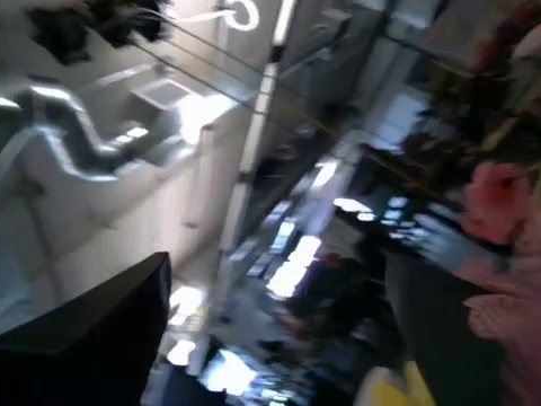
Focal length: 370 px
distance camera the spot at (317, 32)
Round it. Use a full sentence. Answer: The camera is separated from the spot at (317, 32) by 406 cm.
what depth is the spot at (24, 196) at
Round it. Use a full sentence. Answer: Along the camera's viewing axis, the spot at (24, 196) is 227 cm out.
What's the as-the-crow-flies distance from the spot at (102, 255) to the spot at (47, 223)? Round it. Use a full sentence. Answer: Measured point to point, the spot at (102, 255) and the spot at (47, 223) are 76 cm apart.
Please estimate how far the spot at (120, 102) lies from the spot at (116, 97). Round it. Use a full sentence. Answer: The straight-line distance between the spot at (120, 102) and the spot at (116, 97) is 4 cm.
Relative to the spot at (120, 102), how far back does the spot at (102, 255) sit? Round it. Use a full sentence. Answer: Behind the spot at (120, 102), at a greater camera distance, sits the spot at (102, 255), by 64 cm.
